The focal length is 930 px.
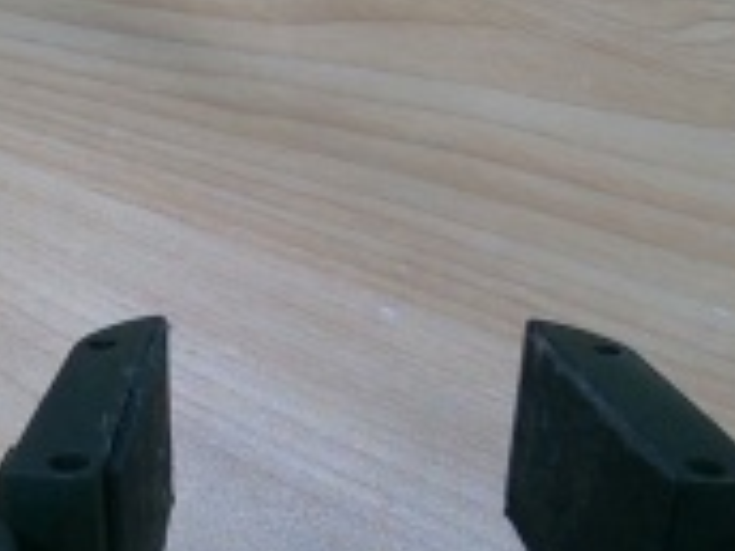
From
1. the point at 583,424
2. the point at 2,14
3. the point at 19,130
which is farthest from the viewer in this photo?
the point at 2,14

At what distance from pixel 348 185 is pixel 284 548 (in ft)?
0.243

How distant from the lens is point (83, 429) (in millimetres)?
77

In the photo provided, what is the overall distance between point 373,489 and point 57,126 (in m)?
0.099

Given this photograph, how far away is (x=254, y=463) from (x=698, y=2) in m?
0.155

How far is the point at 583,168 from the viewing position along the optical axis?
0.182 metres

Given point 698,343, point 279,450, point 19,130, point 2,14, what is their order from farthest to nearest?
point 2,14, point 19,130, point 698,343, point 279,450

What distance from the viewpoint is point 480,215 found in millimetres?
171

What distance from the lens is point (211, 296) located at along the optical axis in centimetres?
15.3

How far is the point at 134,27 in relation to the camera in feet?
0.667

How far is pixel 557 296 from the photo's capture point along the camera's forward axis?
0.159 m

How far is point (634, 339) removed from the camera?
154mm

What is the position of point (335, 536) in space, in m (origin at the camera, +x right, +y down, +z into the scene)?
(-0.005, 0.036, 0.125)

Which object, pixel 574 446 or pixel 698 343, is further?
pixel 698 343

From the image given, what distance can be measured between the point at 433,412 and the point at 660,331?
42mm

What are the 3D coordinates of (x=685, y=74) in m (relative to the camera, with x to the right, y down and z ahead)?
(0.065, -0.041, 0.204)

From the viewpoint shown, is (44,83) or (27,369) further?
(44,83)

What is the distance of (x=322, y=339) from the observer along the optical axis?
0.149 m

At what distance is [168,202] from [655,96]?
10.1 centimetres

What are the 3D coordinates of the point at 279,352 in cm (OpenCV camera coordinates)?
(-1.4, 1.2, 14.7)

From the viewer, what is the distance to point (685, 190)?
0.180 meters

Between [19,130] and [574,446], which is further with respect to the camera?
[19,130]
